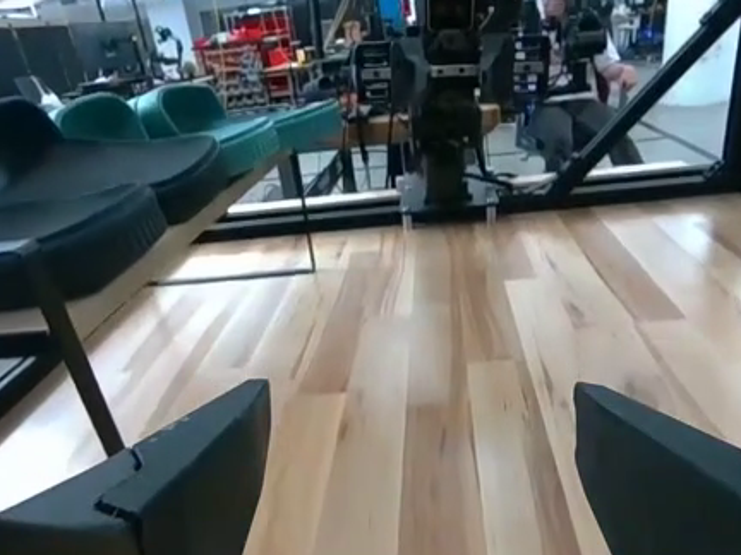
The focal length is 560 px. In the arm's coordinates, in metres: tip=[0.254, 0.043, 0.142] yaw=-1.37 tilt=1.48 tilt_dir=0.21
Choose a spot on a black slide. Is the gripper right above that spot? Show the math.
Black slide: pixel (2, 146)
Where the gripper would land: below the picture
Error right in the picture: about -0.240 m
Error up in the picture: about 0.257 m
Picture right, in the arm's axes = (cos(yaw), sin(yaw)) = (cos(-1.37), sin(-1.37)) = (0.199, -0.980)
Picture up, in the arm's axes = (-sin(yaw), cos(yaw)) = (0.980, 0.199)
Move = error right * picture right + error up * picture up = -0.240 * (0.199, -0.980) + 0.257 * (0.980, 0.199) = (0.204, 0.286) m
New position = tip + move = (0.254, 0.043) + (0.204, 0.286) = (0.458, 0.329) m
Distance to move = sqrt(0.204^2 + 0.286^2) = 0.351 m
Lined up (within 0.02 m)? 0.351 >= 0.02, so no
